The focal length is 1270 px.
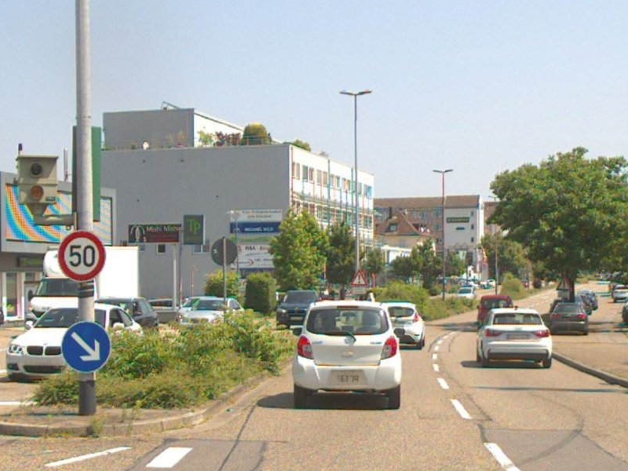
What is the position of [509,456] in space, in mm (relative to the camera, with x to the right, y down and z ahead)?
(2033, 2192, 13101)

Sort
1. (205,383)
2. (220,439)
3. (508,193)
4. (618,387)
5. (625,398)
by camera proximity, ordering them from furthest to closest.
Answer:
1. (508,193)
2. (618,387)
3. (625,398)
4. (205,383)
5. (220,439)

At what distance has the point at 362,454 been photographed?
13137 mm

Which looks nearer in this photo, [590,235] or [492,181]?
[590,235]

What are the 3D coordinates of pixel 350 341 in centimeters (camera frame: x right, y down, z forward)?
(52, 143, 1794)

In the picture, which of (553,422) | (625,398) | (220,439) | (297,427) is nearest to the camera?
(220,439)

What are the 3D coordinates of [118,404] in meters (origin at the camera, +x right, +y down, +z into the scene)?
(-2.59, 2.14, 16.76)

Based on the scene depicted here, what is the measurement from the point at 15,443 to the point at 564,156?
64.1 m

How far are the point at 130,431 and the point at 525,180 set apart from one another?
5370 centimetres

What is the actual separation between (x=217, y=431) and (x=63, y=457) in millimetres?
3169

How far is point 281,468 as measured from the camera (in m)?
11.8

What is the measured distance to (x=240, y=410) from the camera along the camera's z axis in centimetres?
1817

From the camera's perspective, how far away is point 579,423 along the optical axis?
1666 cm

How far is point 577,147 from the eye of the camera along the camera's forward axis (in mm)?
75520

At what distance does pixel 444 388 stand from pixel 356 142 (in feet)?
116

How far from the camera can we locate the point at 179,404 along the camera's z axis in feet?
54.8

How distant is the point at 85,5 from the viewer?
50.3ft

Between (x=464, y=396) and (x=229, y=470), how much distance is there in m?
10.00

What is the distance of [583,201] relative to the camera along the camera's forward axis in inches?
2442

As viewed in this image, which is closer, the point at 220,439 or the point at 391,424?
the point at 220,439

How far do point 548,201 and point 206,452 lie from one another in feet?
169

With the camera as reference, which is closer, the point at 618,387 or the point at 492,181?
the point at 618,387

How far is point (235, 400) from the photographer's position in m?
19.2
